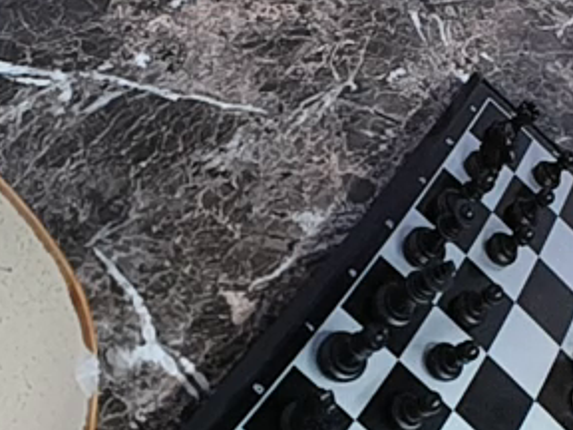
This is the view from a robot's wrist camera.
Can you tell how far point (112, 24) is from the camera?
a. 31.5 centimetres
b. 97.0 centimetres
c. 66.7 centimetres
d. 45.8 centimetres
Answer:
a
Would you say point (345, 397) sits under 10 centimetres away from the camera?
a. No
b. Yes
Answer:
a
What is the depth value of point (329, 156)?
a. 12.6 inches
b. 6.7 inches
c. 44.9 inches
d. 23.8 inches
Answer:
a
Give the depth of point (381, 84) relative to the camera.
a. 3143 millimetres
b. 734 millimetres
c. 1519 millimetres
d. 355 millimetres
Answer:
d
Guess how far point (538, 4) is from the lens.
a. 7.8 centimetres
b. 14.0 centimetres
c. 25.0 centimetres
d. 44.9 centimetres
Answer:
d
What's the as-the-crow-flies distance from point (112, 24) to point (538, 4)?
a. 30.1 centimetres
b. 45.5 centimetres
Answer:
a
